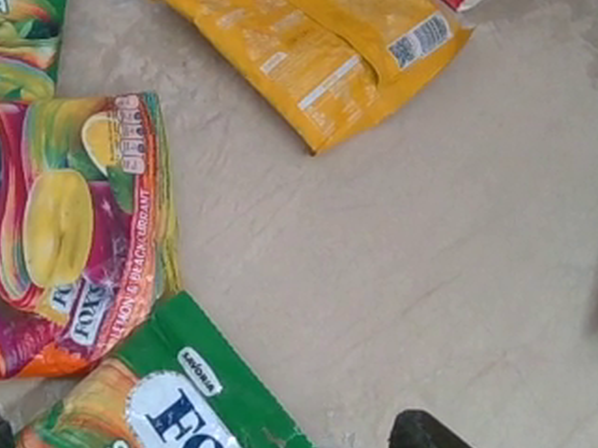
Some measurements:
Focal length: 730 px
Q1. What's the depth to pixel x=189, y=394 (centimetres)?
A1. It's roughly 30.5 cm from the lens.

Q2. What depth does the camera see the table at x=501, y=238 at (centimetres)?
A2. About 39.7 cm from the camera.

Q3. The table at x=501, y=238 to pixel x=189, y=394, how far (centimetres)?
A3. Approximately 18.8 cm.

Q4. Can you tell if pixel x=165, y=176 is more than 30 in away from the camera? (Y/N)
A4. N

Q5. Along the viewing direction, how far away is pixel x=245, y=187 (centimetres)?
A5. Close to 37.3 cm.

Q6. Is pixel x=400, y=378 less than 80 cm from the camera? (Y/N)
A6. Y

